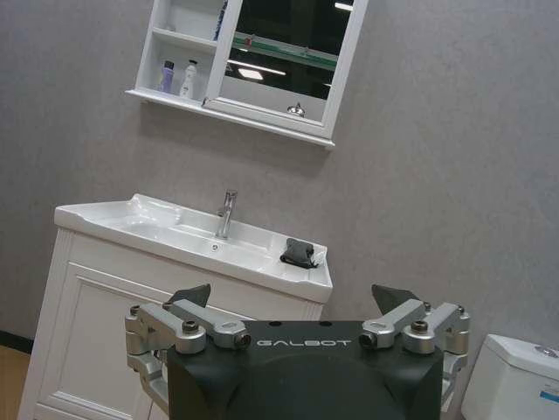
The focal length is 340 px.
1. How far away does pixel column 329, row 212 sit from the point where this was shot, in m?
From the lens, pixel column 329, row 212 is about 1.21 m away.
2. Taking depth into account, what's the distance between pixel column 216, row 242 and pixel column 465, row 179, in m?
Measured in 3D, the distance from pixel column 216, row 242 to pixel column 465, row 179 is 0.87 m.
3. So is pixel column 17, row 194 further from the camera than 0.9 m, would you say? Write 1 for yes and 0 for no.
1
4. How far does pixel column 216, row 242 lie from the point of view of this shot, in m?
Seen from the camera, pixel column 216, row 242 lies at a depth of 1.20 m.
